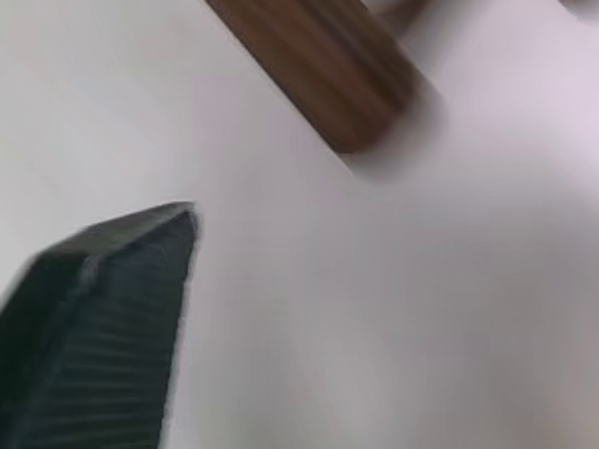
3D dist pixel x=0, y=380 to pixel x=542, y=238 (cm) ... 15
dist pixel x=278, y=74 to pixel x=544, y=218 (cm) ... 8
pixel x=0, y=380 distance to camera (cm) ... 7
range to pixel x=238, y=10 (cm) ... 18
